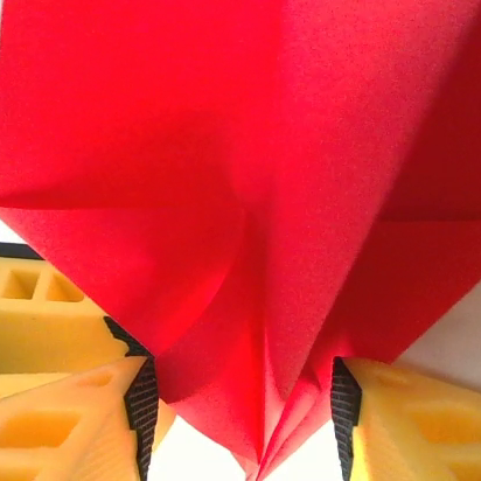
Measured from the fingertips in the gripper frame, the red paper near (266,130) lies 0 centimetres right, 5 centimetres up and 0 centimetres forward.
